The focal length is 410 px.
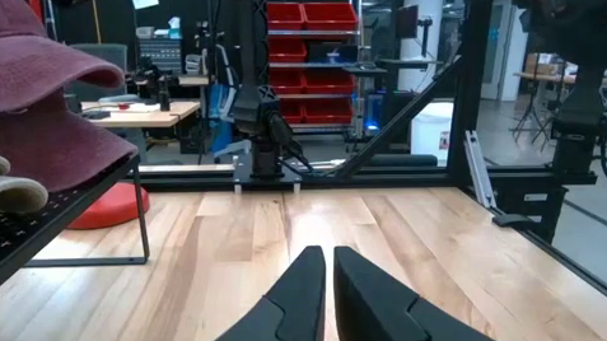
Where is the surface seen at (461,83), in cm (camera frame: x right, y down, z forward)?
(28.3, -15.6, 75.5)

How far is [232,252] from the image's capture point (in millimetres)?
524

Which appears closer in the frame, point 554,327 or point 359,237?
point 554,327

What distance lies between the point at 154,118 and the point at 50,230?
6.134 ft

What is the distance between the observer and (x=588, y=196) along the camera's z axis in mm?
3044

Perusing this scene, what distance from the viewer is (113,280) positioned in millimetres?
455

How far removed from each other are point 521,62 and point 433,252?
4.171 meters

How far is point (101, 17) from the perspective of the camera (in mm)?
3827

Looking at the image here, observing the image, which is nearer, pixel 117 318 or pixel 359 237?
pixel 117 318

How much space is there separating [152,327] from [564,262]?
49.0 centimetres

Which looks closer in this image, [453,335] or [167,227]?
[453,335]

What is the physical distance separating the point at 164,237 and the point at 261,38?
356 mm

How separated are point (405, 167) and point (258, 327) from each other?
83.2 centimetres

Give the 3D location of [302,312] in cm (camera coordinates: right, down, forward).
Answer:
(0.0, 2.4, 6.8)

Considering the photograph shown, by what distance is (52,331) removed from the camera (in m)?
0.367

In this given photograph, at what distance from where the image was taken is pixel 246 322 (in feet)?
0.213

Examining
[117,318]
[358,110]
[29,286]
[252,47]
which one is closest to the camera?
[117,318]

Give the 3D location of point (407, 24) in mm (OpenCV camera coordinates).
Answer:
(1033, -1439, 4194)

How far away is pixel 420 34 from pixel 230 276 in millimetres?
4356

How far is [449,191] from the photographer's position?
78.4 cm

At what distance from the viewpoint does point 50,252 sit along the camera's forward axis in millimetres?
515

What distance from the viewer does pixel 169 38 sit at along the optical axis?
3.904 meters

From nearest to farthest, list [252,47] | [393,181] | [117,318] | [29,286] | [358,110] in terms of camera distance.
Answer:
[117,318]
[29,286]
[252,47]
[393,181]
[358,110]
